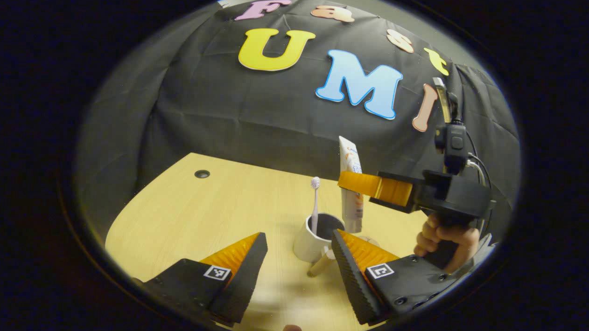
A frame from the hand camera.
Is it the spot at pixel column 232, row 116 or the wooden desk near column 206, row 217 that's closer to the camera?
wooden desk near column 206, row 217

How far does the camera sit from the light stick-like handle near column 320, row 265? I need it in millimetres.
211

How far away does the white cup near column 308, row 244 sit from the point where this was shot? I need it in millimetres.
258

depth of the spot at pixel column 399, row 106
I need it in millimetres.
528

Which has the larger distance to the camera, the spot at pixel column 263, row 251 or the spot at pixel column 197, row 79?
spot at pixel column 197, row 79

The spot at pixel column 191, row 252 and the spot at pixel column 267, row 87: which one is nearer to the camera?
spot at pixel column 191, row 252

